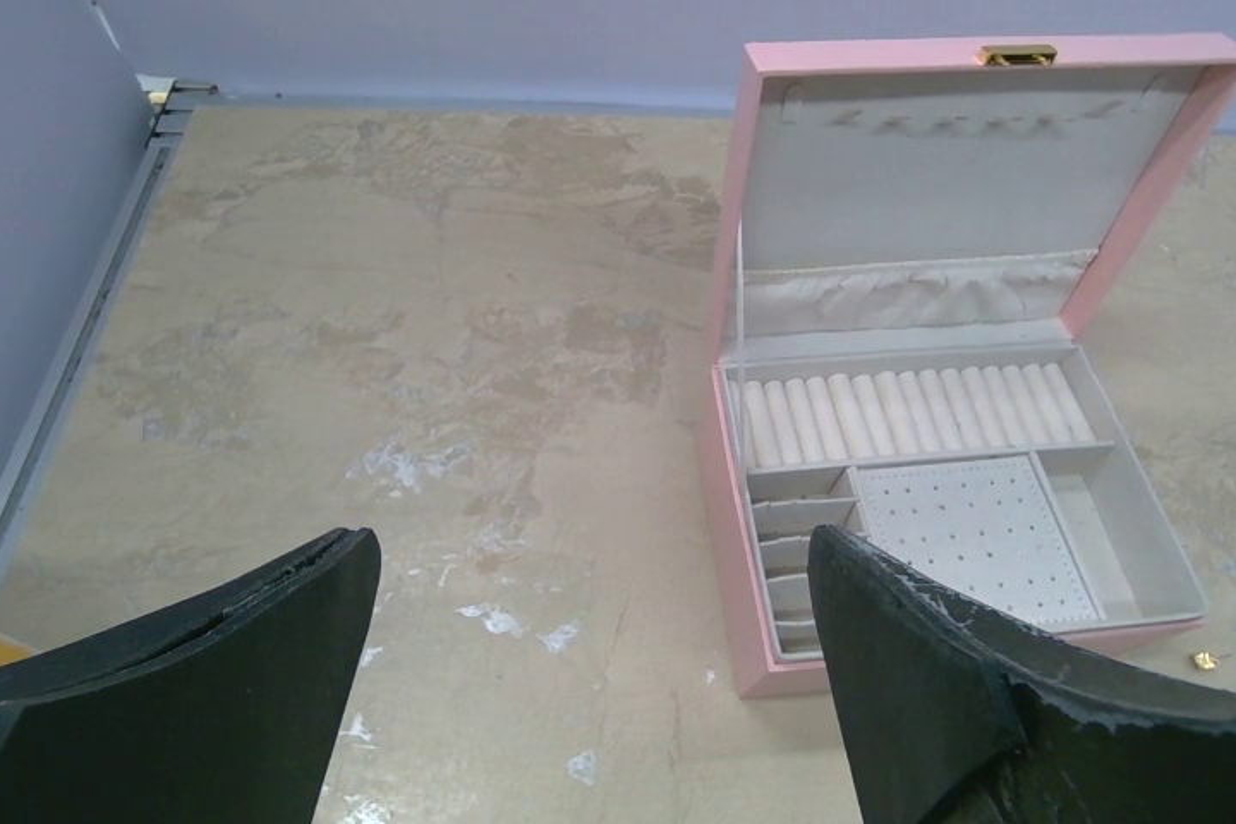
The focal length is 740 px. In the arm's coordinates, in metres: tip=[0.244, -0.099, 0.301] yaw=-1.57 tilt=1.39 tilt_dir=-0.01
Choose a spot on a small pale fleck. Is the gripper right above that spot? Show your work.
Small pale fleck: at (584, 763)
Spot straight below the gripper: (586, 751)
Offset right in the picture ≈ -0.001 m
Offset up in the picture ≈ -0.005 m
Picture right, in the arm's axes = (cos(yaw), sin(yaw)) = (cos(-1.57), sin(-1.57)) = (0.001, -1.000)
Picture up, in the arm's axes = (-sin(yaw), cos(yaw)) = (1.000, 0.001)
Move = offset right × picture right + offset up × picture up = -0.001 × (0.001, -1.000) + (-0.005) × (1.000, 0.001) = (-0.005, 0.001) m
Target = tip + move = (0.244, -0.099) + (-0.005, 0.001) = (0.239, -0.098) m
Distance to move = √((-0.005)² + 0.001²) = 0.005 m
Lined up (within 0.02 m)? 0.005 < 0.02, so yes
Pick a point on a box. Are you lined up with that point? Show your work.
Box: at (953, 175)
Spot straight below the gripper: (586, 751)
Offset right in the picture ≈ 0.175 m
Offset up in the picture ≈ 0.239 m
Picture right, in the arm's axes = (cos(yaw), sin(yaw)) = (cos(-1.57), sin(-1.57)) = (0.001, -1.000)
Picture up, in the arm's axes = (-sin(yaw), cos(yaw)) = (1.000, 0.001)
Move = offset right × picture right + offset up × picture up = 0.175 × (0.001, -1.000) + 0.239 × (1.000, 0.001) = (0.239, -0.175) m
Target = tip + move = (0.244, -0.099) + (0.239, -0.175) = (0.483, -0.274) m
Distance to move = √(0.239² + (-0.175)²) = 0.296 m
Lined up (within 0.02 m)? 0.296 ≥ 0.02, so no
